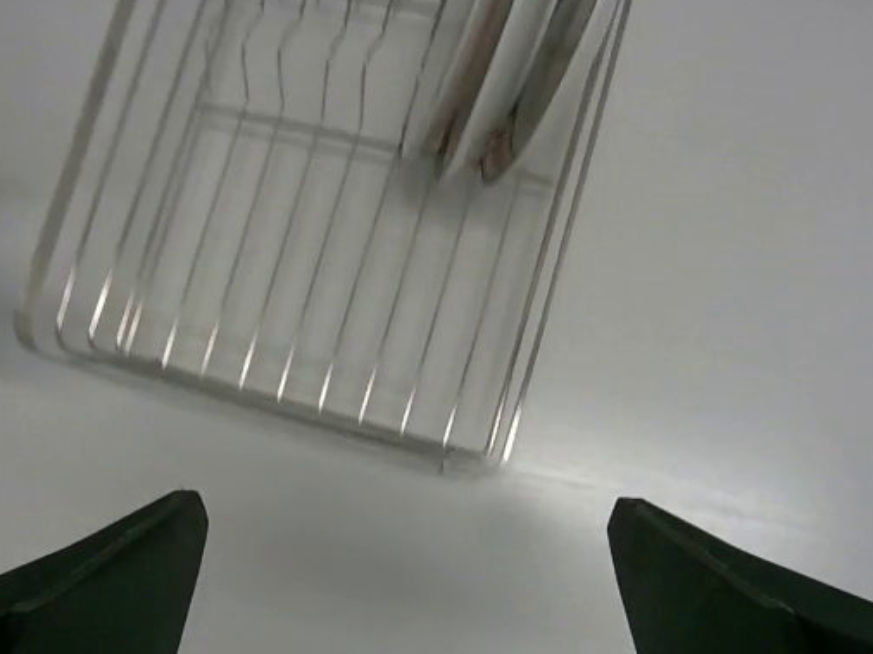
**Question:** The dish rack located at (x=247, y=249) — left of the gripper or not? (Y/N)
**Answer:** Y

**Question:** How far forward, along the gripper's axis, is the dish rack located at (x=247, y=249) from the tips of the jaws? No need to be exact.
**Answer:** Close to 14 in.

**Question:** am i left of the white plate located at (x=584, y=16)
(Y/N)
**Answer:** Y

**Question:** How far in the gripper's pointing direction does the white plate located at (x=584, y=16) lie beyond the fingertips? No need to be exact.
**Answer:** 11 in forward.

